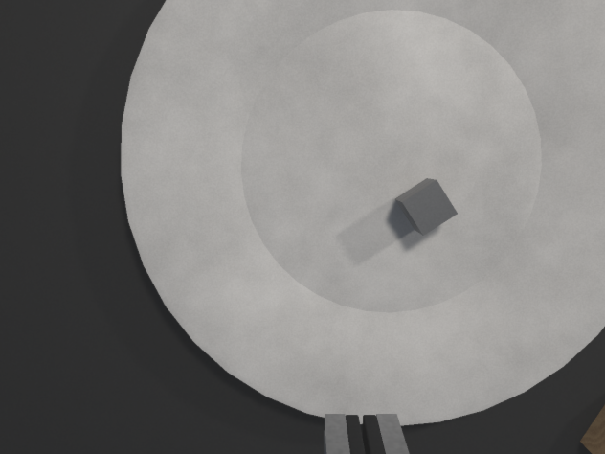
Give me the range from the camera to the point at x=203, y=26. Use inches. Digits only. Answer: 9.0
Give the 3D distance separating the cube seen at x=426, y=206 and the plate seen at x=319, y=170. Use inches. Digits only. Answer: 2.2
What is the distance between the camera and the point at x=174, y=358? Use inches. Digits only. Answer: 10.5
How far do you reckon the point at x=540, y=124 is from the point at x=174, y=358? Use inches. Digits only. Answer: 8.9
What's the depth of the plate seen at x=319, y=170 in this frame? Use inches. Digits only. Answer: 9.7
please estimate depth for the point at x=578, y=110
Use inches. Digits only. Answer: 9.3
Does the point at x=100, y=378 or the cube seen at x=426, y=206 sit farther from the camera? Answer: point at x=100, y=378
